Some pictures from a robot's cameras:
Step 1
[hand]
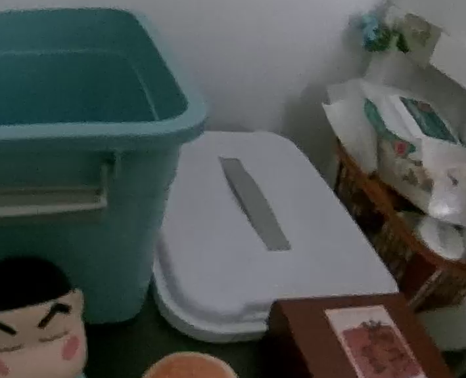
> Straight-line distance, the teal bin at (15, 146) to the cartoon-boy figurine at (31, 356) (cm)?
9.5 cm
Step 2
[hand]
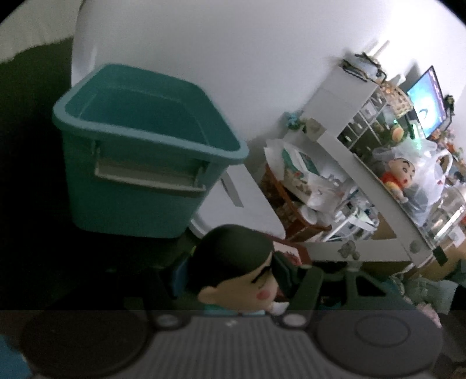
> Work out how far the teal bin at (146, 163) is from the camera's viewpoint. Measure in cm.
16.6 cm
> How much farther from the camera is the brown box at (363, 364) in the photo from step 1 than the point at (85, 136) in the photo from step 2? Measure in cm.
14.4 cm
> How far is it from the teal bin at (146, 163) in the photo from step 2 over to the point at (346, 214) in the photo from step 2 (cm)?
73.4 cm
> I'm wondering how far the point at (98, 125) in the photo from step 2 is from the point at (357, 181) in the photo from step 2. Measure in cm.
42.8 cm
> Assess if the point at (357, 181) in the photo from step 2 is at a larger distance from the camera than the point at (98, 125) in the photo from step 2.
Yep
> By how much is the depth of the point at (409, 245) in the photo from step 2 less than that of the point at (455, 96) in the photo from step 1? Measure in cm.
32.9 cm
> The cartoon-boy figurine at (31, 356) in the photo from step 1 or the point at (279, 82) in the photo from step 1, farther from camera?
The point at (279, 82) in the photo from step 1
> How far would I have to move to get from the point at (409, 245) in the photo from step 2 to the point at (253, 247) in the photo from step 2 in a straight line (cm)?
31.7 cm
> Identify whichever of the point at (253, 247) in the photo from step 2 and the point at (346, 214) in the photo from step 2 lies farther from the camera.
The point at (346, 214) in the photo from step 2
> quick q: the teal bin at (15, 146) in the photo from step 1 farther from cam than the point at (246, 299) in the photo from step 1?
Nope
